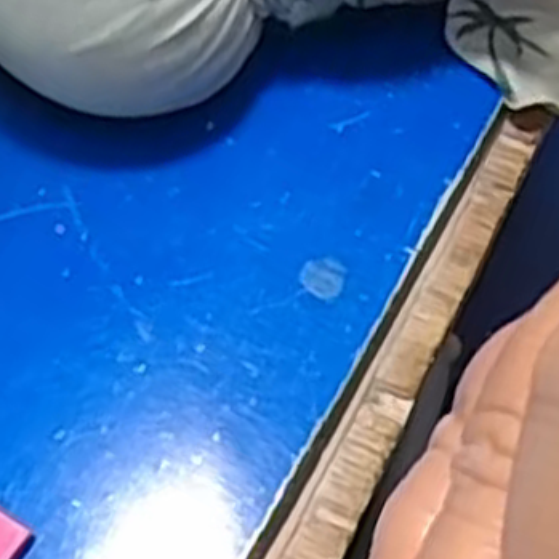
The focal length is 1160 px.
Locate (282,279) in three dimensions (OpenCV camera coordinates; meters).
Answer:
(0.001, 0.000, 0.200)

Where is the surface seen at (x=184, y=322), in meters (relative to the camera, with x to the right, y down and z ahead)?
(-0.016, 0.007, 0.196)

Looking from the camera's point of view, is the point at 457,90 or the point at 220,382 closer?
the point at 220,382

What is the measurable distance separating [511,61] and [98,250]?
88mm

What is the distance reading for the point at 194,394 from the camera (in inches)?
7.43

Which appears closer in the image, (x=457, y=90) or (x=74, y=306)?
(x=74, y=306)

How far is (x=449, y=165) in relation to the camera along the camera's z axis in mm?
213

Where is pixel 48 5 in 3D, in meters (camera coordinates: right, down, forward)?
(-0.037, -0.044, 0.188)

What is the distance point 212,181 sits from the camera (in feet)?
0.692

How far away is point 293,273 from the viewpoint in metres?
0.201

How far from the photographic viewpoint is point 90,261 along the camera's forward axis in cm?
20.2

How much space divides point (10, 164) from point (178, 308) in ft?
0.142

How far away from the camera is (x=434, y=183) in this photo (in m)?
0.211

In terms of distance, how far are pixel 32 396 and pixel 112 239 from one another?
1.26 inches

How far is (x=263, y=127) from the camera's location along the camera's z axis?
8.57 inches

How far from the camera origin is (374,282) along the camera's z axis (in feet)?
0.656

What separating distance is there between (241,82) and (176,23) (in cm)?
3.0

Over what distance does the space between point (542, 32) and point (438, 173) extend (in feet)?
0.114

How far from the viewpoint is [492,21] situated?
22.0 cm
